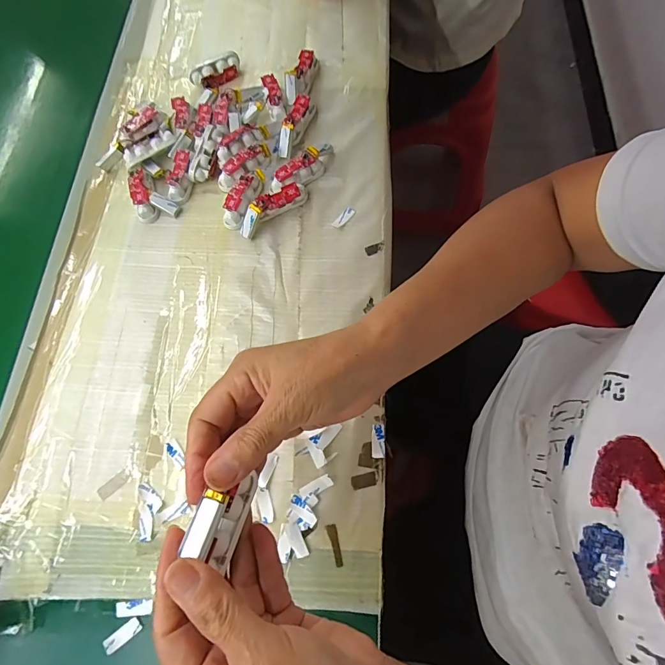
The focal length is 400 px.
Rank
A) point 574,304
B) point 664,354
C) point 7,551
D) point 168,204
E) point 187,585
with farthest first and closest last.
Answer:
point 574,304 → point 168,204 → point 7,551 → point 664,354 → point 187,585

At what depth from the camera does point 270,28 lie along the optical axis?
500 mm

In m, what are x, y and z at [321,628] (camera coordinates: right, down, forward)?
(-0.006, 0.161, 0.218)

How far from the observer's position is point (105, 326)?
379 mm

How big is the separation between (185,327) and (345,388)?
207 mm

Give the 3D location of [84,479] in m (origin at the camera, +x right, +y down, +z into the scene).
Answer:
(-0.205, 0.122, 0.331)

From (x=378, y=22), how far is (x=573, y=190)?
0.360 m

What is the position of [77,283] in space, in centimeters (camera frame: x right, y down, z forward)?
(-25.4, -4.9, 39.8)

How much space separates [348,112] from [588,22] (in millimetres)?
1611

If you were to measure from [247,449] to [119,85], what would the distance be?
497 millimetres

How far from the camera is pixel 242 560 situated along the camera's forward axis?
223mm

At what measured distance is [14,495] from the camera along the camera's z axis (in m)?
0.330

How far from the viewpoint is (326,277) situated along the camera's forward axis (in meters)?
0.379

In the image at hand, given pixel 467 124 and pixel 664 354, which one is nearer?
pixel 664 354

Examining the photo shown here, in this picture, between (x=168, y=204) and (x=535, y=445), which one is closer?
(x=535, y=445)

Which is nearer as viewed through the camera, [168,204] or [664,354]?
[664,354]

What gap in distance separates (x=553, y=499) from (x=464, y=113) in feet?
2.623

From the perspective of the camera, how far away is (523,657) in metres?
0.363

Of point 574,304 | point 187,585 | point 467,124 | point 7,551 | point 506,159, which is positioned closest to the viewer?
point 187,585

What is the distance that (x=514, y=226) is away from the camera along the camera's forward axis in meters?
0.293

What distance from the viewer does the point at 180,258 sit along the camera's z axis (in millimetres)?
399

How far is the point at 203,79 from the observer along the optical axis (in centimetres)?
46.2

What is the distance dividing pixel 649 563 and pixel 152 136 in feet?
1.776
